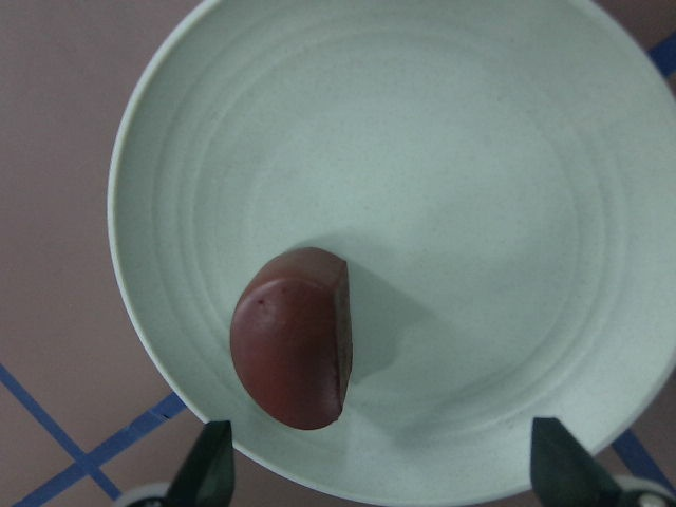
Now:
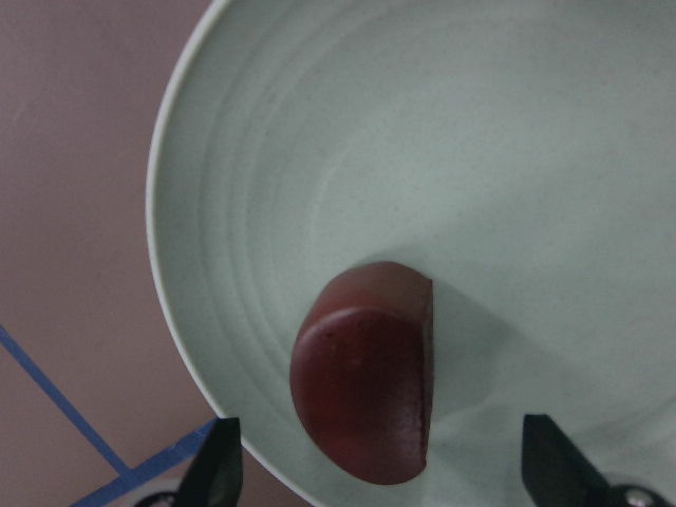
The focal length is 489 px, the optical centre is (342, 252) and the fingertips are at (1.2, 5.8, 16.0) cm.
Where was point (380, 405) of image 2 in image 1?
[302, 358]
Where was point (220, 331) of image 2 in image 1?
[171, 311]
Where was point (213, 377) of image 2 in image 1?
[165, 352]
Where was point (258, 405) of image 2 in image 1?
[205, 376]
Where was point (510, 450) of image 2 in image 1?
[417, 404]
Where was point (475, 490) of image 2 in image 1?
[390, 441]
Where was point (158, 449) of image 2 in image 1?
[113, 432]
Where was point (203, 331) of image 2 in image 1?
[156, 311]
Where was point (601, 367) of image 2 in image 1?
[480, 327]
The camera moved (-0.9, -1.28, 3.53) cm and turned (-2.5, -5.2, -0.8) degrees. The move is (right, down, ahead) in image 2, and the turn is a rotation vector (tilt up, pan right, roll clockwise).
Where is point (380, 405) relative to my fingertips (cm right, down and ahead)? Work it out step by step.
Same point in image 1: (302, 358)
Lens distortion: small
Without the rotation = (302, 358) rotated by (2.5, 5.2, 0.8) degrees = (345, 335)
Parallax in y = 335 - 405 = -70 px
Pixels from centre = 335 - 252 = 83 px
Depth = (focal length × move down - pixels from centre × move ahead) / parallax = (489 × (-1.28) - 83 × 3.53) / (-70) = (-625.92 - 292.99) / (-70) = -918.91 / (-70) = 13.1 cm
Right of the camera = (x - centre x) × depth / focal length = (380 - 342) × 13.1 / 489 = 1.0 cm
Down from the camera = (y - centre y) × depth / focal length = (405 - 252) × 13.1 / 489 = 4.1 cm
Offset = (right, down, depth) - fingertips = (1.0, 4.1, 13.1) - (1.2, 5.8, 16.0) = (-0.2, -1.7, -2.9) cm
Would closing now pinch that exact spot? no
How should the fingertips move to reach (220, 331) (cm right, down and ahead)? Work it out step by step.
Same point in image 1: (171, 311)
Lens distortion: small
Without the rotation = (171, 311) rotated by (2.5, 5.2, 0.8) degrees = (219, 286)
Parallax in y = 286 - 331 = -45 px
Pixels from centre = 286 - 252 = 34 px
Depth = (focal length × move down - pixels from centre × move ahead) / parallax = (489 × (-1.28) - 34 × 3.53) / (-45) = (-625.92 - 120.02) / (-45) = -745.94 / (-45) = 16.6 cm
Right of the camera = (x - centre x) × depth / focal length = (220 - 342) × 16.6 / 489 = -4.1 cm
Down from the camera = (y - centre y) × depth / focal length = (331 - 252) × 16.6 / 489 = 2.7 cm
Offset = (right, down, depth) - fingertips = (-4.1, 2.7, 16.6) - (1.2, 5.8, 16.0) = (-5.3, -3.1, 0.6) cm
Would closing now pinch that exact spot? no
